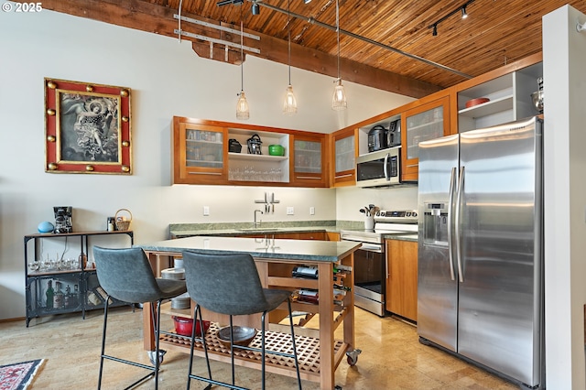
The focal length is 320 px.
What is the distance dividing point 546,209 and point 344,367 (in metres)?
1.75

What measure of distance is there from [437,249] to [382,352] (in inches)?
37.9

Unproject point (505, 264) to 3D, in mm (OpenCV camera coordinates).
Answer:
(1443, 469, 2188)

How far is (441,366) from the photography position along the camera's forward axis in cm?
243

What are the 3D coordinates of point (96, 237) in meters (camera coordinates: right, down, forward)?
(-2.33, 0.50, 3.82)

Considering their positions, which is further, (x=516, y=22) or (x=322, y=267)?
(x=516, y=22)

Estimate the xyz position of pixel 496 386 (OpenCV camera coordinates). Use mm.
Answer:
(1363, 1284, 2160)

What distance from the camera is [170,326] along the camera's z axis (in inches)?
125

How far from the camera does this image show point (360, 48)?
5031 millimetres

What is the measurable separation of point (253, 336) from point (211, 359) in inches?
13.2

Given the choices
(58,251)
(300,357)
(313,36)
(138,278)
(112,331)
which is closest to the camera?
(138,278)

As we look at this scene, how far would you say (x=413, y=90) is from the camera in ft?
19.8

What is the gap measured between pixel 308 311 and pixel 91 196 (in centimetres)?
310

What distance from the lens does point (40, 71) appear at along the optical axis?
3625 mm

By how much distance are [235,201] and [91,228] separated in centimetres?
179

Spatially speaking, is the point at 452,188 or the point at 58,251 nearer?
the point at 452,188

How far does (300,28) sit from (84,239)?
3.90m

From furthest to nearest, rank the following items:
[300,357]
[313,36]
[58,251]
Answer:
[313,36] → [58,251] → [300,357]

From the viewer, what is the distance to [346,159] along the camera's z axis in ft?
15.2

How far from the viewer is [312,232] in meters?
4.47

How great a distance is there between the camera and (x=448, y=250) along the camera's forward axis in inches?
101

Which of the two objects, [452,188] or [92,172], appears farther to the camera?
[92,172]

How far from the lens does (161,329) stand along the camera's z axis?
3127 millimetres
